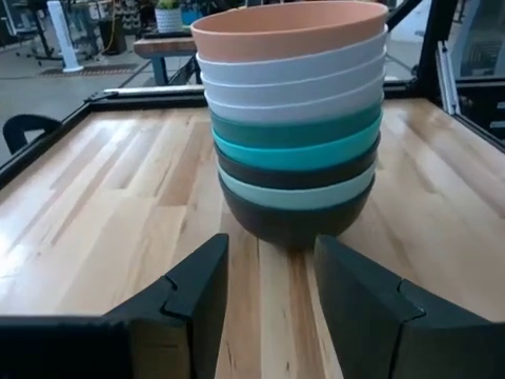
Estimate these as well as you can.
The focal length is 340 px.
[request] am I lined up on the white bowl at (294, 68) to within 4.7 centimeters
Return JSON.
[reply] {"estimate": false}
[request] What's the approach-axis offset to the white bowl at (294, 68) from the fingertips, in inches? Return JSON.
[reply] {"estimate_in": 5.3}
